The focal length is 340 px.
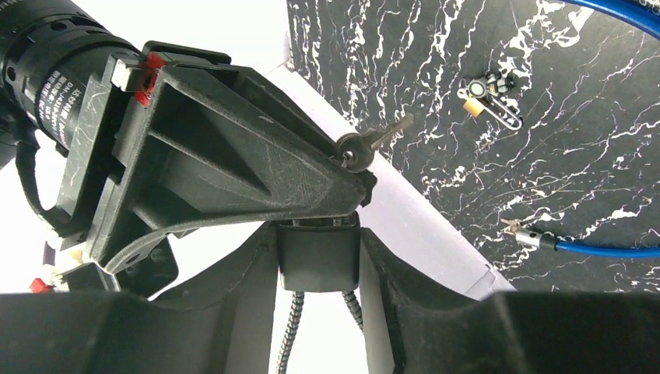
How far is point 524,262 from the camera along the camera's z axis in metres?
0.64

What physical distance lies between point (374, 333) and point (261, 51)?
936mm

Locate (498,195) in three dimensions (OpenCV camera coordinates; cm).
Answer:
(30.3, 1.0, 58.2)

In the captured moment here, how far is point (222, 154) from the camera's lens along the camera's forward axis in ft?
0.41

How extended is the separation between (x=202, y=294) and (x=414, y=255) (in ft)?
2.48

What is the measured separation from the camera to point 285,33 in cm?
90.2

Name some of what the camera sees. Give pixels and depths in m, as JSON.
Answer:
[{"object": "key", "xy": [366, 143], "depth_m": 0.136}, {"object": "lock", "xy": [473, 107], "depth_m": 0.487}]

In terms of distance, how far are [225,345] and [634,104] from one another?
0.44m

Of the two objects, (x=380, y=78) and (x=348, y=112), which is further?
(x=348, y=112)

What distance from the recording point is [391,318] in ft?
0.23

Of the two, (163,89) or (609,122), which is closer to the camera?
(163,89)

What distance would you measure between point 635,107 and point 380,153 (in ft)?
1.79

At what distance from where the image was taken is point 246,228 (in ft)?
2.67

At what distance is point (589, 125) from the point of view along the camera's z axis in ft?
1.24

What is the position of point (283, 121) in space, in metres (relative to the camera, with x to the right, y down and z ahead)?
(-0.017, -0.029, 0.140)

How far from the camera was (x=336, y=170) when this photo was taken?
12.0 centimetres

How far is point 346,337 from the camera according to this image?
0.71m

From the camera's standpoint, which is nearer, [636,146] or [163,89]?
[163,89]
